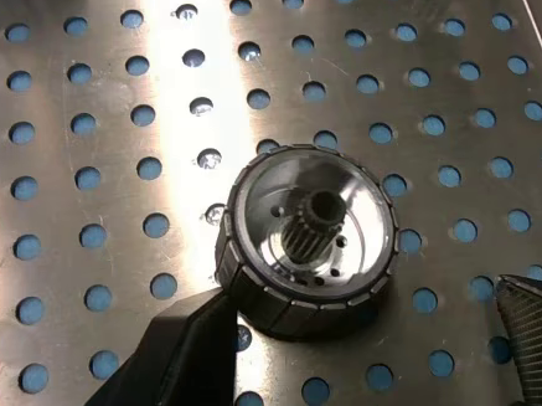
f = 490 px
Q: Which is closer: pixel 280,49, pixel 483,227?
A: Looks like pixel 483,227.
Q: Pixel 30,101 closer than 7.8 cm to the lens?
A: no
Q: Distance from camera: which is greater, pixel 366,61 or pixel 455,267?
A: I'd go with pixel 366,61.
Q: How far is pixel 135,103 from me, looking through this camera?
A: I'd estimate 13.1 cm.
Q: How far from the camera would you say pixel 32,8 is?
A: I'd say 14.3 cm.
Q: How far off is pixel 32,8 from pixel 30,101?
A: Looks like 3.0 cm.
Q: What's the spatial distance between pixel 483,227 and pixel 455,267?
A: ~1.4 cm
